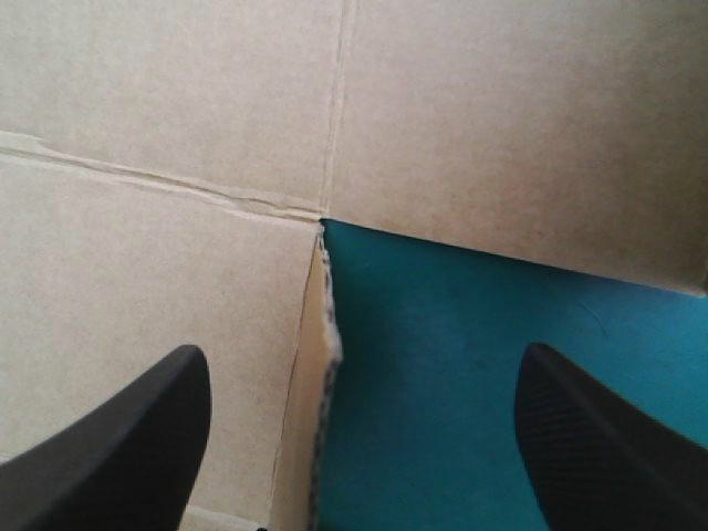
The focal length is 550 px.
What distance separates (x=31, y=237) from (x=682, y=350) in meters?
0.201

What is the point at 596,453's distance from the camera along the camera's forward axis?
8.6cm

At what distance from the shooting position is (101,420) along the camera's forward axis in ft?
0.285

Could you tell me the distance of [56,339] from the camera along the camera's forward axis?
0.615 feet

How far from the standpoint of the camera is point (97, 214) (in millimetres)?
174

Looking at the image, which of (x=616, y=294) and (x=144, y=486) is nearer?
(x=144, y=486)

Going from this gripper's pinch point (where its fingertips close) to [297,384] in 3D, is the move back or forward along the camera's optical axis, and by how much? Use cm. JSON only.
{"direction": "forward", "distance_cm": 4.6}

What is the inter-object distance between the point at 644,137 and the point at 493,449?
100 mm

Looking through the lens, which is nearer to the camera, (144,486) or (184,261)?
(144,486)

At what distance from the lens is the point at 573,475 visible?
94 mm

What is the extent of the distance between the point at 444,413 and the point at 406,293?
0.131 ft

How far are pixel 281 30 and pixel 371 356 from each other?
9.9 cm

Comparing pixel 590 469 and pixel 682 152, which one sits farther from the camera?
pixel 682 152

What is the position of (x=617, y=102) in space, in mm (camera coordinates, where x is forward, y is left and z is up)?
(141, -68, 35)

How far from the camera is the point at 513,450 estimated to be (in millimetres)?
168

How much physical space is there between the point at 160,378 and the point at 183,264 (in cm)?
7.7

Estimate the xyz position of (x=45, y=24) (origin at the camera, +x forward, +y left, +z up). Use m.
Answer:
(0.164, 0.091, 0.064)

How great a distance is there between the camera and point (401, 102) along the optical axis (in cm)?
15.0

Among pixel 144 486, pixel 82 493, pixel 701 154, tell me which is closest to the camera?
pixel 82 493

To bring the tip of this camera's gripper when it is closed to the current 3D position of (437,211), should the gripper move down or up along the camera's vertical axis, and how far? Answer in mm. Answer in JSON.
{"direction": "up", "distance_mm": 40}

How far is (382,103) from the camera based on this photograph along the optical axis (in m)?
0.151

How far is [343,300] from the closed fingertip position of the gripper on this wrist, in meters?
0.047

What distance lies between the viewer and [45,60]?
0.545ft

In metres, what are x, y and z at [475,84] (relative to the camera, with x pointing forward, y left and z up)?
(0.146, -0.032, 0.041)

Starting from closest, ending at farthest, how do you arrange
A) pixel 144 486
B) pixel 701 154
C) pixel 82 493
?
1. pixel 82 493
2. pixel 144 486
3. pixel 701 154

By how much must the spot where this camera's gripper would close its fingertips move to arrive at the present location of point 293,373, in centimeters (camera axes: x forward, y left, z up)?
(5.2, 2.0, -1.0)

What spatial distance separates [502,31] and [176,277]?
0.120 metres
